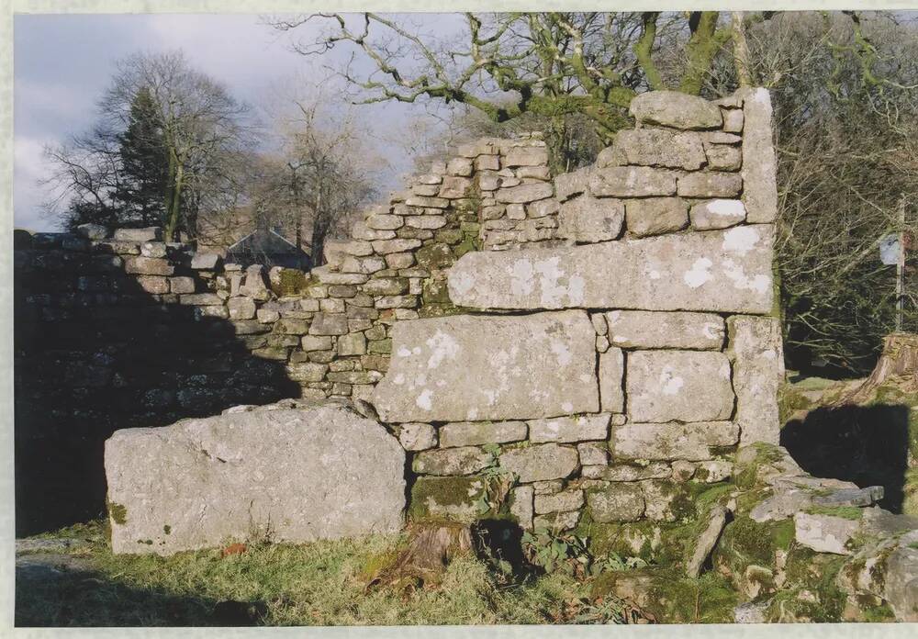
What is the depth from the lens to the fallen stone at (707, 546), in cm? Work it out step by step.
Opposite edges: (725, 506), (688, 577)
Real size across the line of sight ≈ 42.8 cm
Size in the image = √((725 − 688)² + (577 − 506)²) = 80 px
Focal length ≈ 740 px
Distance from the camera = focal length × real size / size in the image = 740 × 42.8 / 80 = 395.9 cm
